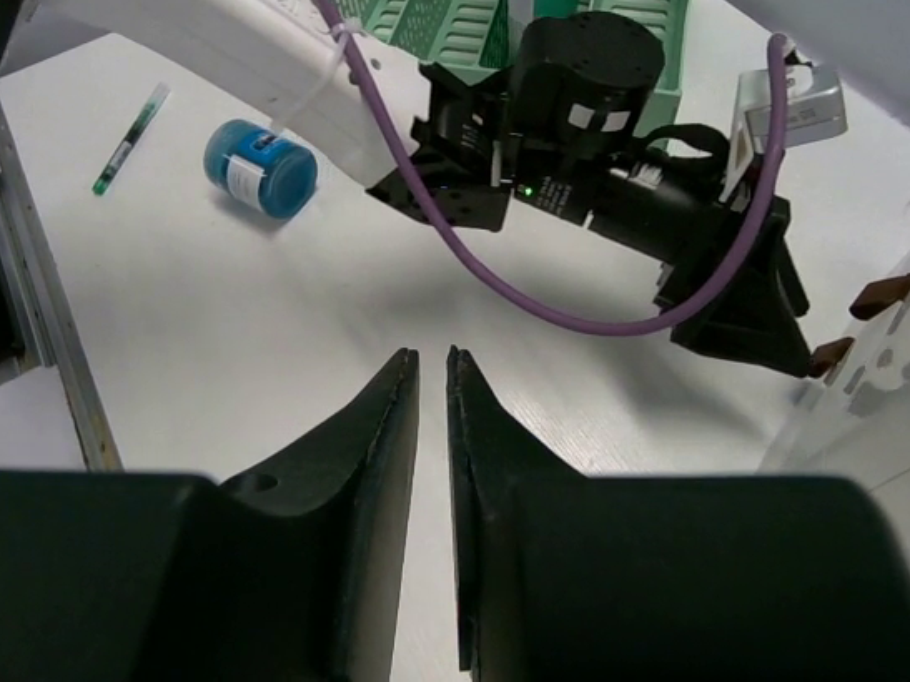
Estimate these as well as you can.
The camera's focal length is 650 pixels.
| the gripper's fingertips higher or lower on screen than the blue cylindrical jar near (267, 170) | lower |
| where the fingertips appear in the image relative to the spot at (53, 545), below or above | above |
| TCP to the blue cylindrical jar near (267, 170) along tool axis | 32.2 cm |
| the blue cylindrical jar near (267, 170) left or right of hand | left |
